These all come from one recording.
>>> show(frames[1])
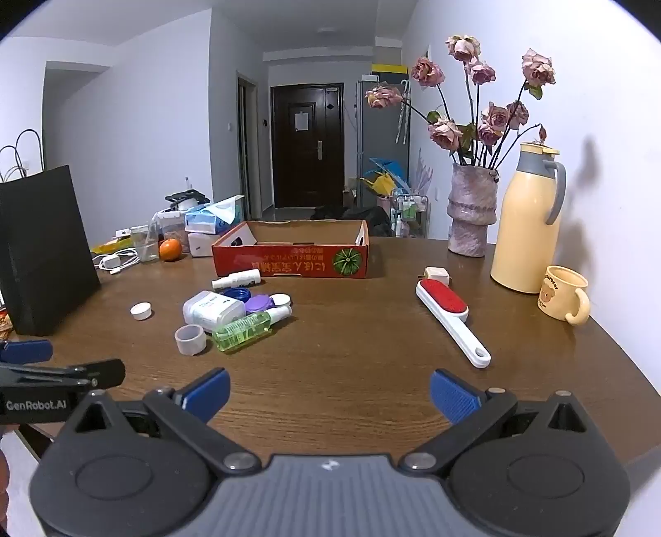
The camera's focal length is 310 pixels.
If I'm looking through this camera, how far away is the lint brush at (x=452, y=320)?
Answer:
0.45 m
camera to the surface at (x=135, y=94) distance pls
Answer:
2.28 m
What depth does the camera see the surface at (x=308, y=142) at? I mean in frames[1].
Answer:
4.52 m
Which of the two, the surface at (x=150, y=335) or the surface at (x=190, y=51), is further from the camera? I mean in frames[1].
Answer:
the surface at (x=190, y=51)
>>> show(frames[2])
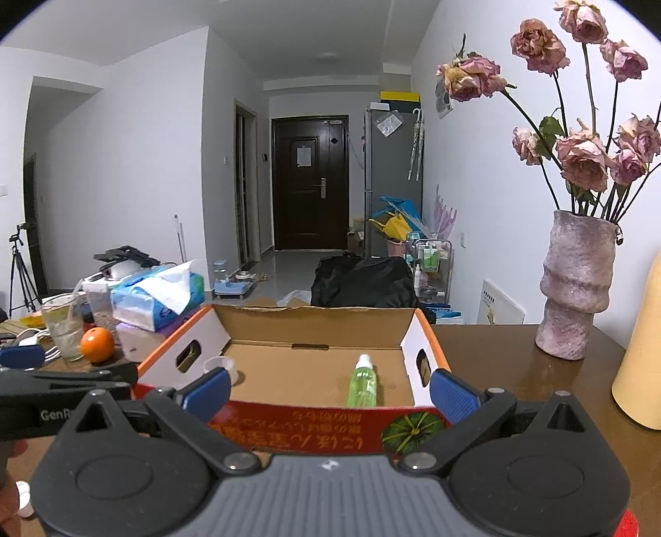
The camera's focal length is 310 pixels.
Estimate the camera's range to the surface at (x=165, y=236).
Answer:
2.57 m
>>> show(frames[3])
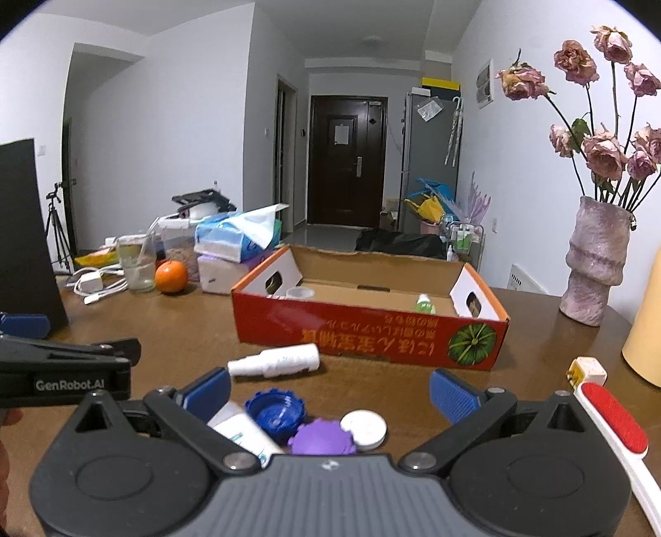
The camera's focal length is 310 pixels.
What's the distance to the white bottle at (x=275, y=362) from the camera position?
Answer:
0.31 m
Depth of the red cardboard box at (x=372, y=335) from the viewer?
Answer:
0.35 m
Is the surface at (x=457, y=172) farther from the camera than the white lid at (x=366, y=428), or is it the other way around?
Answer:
the surface at (x=457, y=172)
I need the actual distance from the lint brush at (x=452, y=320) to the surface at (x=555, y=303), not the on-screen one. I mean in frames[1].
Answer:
0.24 m
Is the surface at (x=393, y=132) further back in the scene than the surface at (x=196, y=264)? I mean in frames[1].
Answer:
yes
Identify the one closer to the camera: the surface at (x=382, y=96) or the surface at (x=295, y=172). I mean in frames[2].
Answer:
the surface at (x=382, y=96)
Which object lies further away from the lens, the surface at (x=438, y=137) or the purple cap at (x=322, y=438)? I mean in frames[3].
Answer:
the surface at (x=438, y=137)
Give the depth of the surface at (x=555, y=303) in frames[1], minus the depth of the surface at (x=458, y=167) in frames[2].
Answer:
-1.26 m
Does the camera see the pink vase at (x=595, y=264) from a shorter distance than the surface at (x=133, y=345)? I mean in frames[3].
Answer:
no
